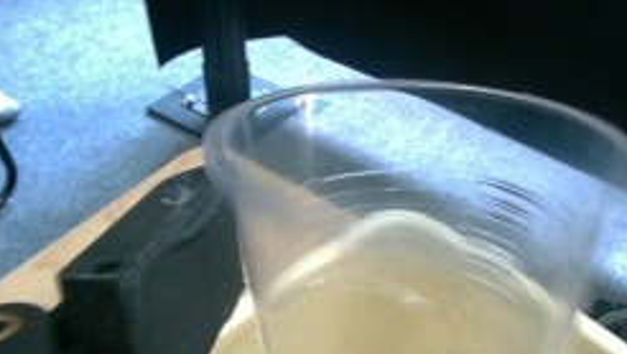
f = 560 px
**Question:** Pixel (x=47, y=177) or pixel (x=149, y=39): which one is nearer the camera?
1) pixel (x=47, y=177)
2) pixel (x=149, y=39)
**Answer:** 1)

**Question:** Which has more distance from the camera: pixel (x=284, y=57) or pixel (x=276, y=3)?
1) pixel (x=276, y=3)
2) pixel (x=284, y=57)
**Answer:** 2)

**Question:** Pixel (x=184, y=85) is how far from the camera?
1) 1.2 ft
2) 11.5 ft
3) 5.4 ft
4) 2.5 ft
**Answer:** 3)

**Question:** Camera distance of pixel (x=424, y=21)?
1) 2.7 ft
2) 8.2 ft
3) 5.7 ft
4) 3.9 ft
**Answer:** 4)

